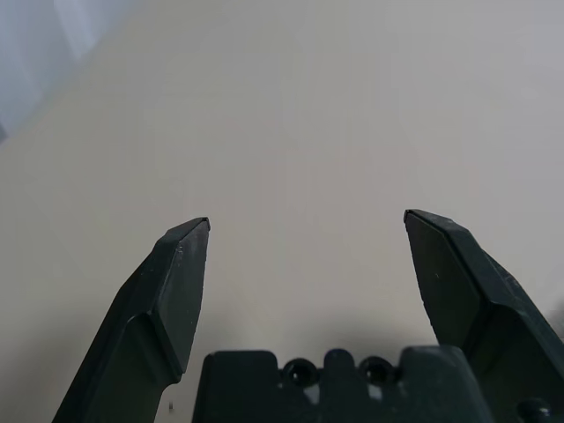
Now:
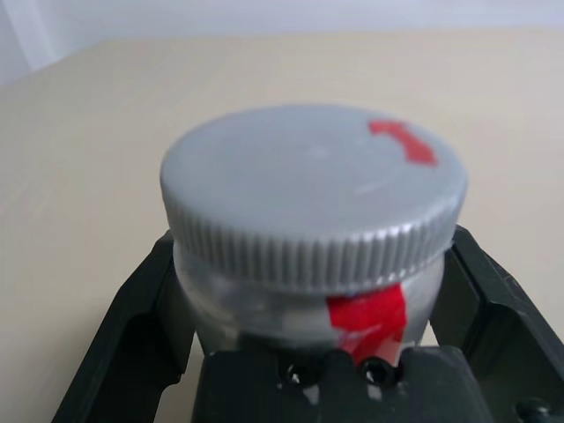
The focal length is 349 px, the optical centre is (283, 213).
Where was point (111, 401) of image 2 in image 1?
on the gripper
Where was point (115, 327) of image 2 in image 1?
on the gripper
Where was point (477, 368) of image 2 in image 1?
on the gripper
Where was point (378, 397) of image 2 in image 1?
on the gripper
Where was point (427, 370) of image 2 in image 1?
on the gripper
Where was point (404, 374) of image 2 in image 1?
on the gripper
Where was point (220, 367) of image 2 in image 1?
on the gripper
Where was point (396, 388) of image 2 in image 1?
on the gripper
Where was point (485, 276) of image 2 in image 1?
on the gripper
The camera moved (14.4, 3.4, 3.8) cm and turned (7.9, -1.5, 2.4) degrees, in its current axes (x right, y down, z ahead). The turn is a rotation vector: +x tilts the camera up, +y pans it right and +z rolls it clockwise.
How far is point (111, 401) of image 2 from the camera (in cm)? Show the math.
In image 1: it moves with the camera, so can't triangulate
Depth ≈ 6.6 cm
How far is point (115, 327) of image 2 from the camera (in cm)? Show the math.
In image 1: it moves with the camera, so can't triangulate
Depth ≈ 7.4 cm
